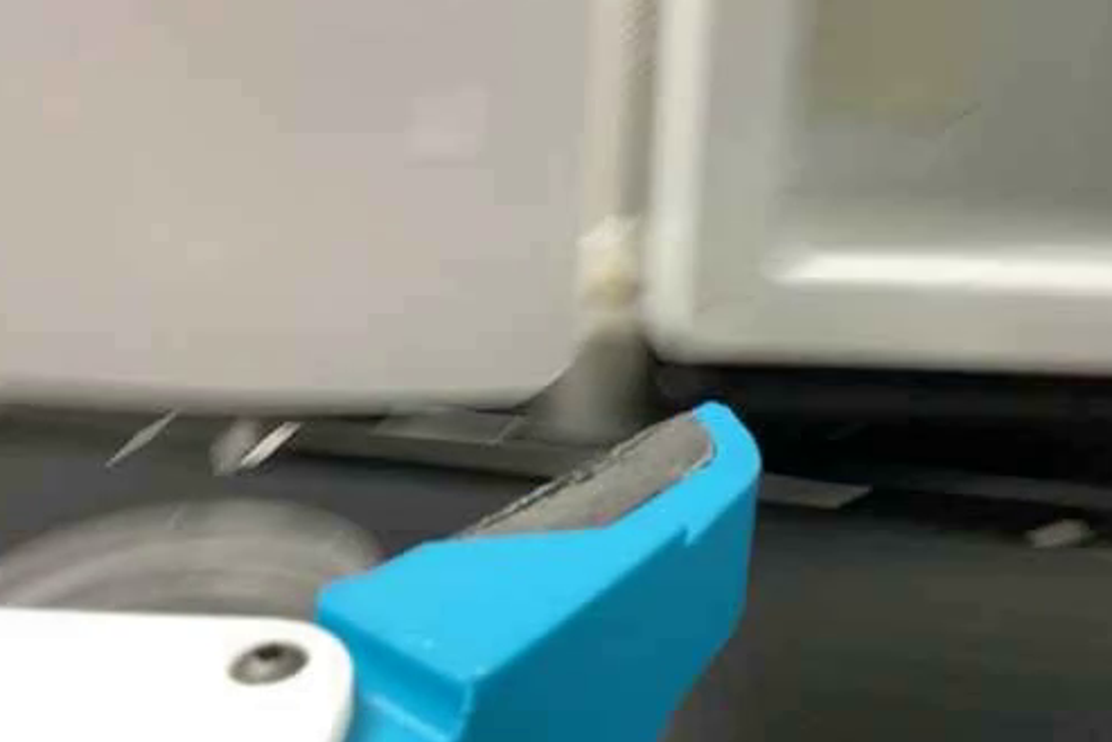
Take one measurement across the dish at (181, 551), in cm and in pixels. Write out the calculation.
Real span ≈ 12.1 cm
Edges: (9, 550), (376, 561)
Apparent span = sqrt((376 - 9)^2 + (561 - 550)^2) = 367 px
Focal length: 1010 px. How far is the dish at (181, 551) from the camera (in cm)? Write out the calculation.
Distance from the camera = focal length * real span / apparent span = 1010 * 12.1 / 367 = 33.3 cm
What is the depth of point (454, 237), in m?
0.38
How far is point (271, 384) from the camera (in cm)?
39.8
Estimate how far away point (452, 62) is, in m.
0.36
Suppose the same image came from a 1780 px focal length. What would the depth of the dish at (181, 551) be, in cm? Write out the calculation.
Distance from the camera = focal length * real span / apparent span = 1780 * 12.1 / 367 = 58.7 cm
